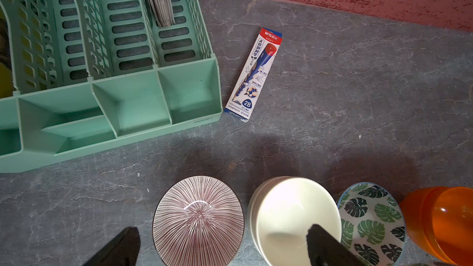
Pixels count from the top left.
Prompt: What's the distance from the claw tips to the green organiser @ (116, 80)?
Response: From the end effector fingertips to the green organiser @ (116, 80) it is 8.7 inches.

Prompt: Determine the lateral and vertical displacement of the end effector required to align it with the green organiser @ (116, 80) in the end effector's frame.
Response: The alignment correction needed for the green organiser @ (116, 80) in the gripper's own frame is 5.4 inches left and 1.8 inches up.

